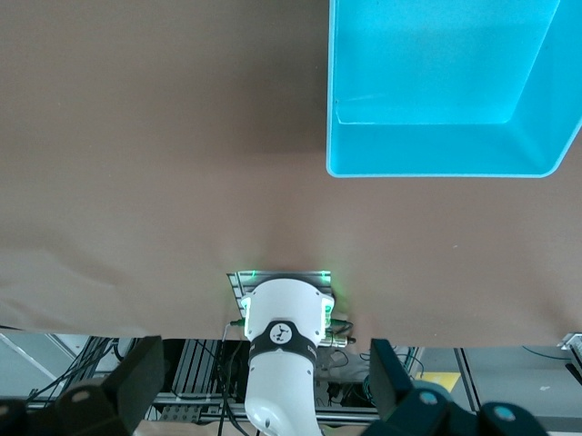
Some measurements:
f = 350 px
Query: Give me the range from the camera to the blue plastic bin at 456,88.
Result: 16.2 in
